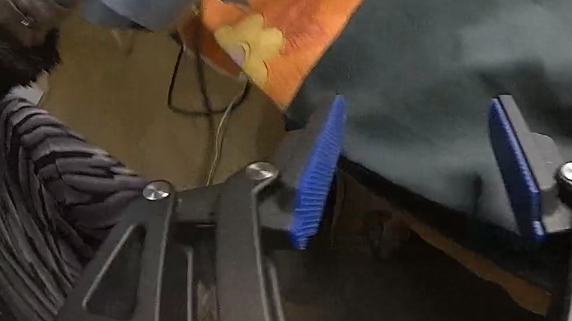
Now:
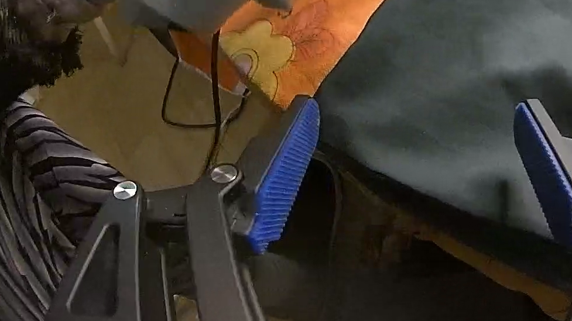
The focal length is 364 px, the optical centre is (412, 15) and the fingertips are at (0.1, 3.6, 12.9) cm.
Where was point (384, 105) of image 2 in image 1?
[363, 97]
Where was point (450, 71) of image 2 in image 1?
[431, 63]
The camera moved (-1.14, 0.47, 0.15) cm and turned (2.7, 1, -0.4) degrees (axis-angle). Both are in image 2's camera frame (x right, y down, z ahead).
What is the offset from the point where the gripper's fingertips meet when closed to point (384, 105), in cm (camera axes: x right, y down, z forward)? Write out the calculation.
Same point in image 1: (363, 97)
Lens distortion: small
With the camera's turn undone = (363, 97) rotated by (-2.7, -1, 0.4) degrees = (355, 115)
Parallax in x = 355 − 384 = -29 px
Pixels from centre = 355 − 412 = -57 px
Depth = (focal length × move right − pixels from centre × move ahead) / parallax = (364 × (-1.14) − (-57) × 0.15) / (-29) = (-414.96 − (-8.55)) / (-29) = -406.41 / (-29) = 14.0 cm
Right of the camera = (x − centre x) × depth / focal length = (384 − 412) × 14.0 / 364 = -1.1 cm
Down from the camera = (y − centre y) × depth / focal length = (105 − 15) × 14.0 / 364 = 3.5 cm
Offset = (right, down, depth) − fingertips = (-1.1, 3.5, 14.0) − (0.1, 3.6, 12.9) = (-1.2, -0.1, 1.1) cm
Would closing now pinch that exact spot? maybe
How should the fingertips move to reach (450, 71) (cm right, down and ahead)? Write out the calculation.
Same point in image 1: (431, 63)
Lens distortion: small
With the camera's turn undone = (431, 63) rotated by (-2.7, -1, 0.4) degrees = (424, 81)
Parallax in x = 424 − 450 = -26 px
Pixels from centre = 424 − 412 = 12 px
Depth = (focal length × move right − pixels from centre × move ahead) / parallax = (364 × (-1.14) − 12 × 0.15) / (-26) = (-414.96 − 1.8) / (-26) = -416.76 / (-26) = 16.0 cm
Right of the camera = (x − centre x) × depth / focal length = (450 − 412) × 16.0 / 364 = 1.7 cm
Down from the camera = (y − centre y) × depth / focal length = (71 − 15) × 16.0 / 364 = 2.5 cm
Offset = (right, down, depth) − fingertips = (1.7, 2.5, 16.0) − (0.1, 3.6, 12.9) = (1.6, -1.1, 3.1) cm
Would closing now pinch that exact spot? no
